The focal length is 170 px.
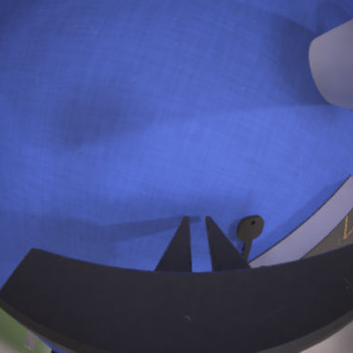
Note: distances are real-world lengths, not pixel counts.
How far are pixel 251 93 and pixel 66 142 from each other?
11.1 centimetres

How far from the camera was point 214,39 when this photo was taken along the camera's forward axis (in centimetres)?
7.3

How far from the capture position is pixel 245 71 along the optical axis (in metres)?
0.080

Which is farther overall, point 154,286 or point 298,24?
point 298,24

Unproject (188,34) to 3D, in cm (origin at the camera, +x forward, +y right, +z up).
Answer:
(7.1, 0.6, 7.7)

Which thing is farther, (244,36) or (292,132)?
(292,132)

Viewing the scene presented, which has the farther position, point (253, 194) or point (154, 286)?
point (253, 194)

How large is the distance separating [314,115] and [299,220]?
8.8cm

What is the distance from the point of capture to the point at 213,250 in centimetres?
7.6

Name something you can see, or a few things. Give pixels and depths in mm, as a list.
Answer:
- key [249,231]: 114 mm

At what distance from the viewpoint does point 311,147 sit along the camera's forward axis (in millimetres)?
99

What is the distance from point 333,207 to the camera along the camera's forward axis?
4.29 inches

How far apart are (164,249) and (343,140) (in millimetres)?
178

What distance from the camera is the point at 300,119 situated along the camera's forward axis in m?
0.091

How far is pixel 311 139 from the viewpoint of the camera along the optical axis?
0.097 meters

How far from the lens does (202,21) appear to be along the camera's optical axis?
0.068 meters

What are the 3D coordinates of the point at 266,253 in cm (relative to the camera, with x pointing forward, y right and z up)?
(12.8, 7.9, -6.8)

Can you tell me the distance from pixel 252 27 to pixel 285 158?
88 millimetres
